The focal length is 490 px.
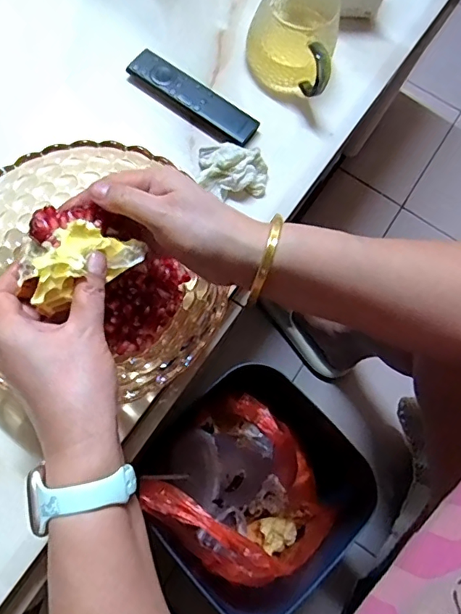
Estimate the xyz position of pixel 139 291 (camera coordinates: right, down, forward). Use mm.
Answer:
(-82, -15, 435)

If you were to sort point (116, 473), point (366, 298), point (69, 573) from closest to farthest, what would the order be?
1. point (69, 573)
2. point (116, 473)
3. point (366, 298)

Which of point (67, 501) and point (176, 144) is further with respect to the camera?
point (176, 144)

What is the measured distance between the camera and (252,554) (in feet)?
1.620

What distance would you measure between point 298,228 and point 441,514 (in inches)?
7.83

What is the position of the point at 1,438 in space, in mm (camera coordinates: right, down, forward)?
(-196, 113, 418)

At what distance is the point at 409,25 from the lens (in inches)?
23.74

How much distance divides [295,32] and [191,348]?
0.344 meters

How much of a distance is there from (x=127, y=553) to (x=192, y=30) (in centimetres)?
54.0

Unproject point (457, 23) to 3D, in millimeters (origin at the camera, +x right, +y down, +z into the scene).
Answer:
(575, -723, 1254)

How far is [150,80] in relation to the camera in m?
0.527

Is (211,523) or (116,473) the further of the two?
(211,523)

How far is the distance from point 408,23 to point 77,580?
67.1 centimetres

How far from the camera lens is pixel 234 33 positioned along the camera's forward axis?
0.568 meters

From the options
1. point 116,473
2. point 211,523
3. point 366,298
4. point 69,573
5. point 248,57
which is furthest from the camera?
point 248,57

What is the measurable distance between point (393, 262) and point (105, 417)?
21.8cm

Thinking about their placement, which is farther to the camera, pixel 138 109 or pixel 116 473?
pixel 138 109

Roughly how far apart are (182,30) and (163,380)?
1.376ft

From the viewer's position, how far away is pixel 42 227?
328 mm

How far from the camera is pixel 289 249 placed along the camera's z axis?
33.6cm

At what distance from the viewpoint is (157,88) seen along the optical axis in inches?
20.72

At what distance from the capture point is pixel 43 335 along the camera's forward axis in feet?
1.007

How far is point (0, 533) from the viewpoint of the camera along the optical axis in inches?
15.72
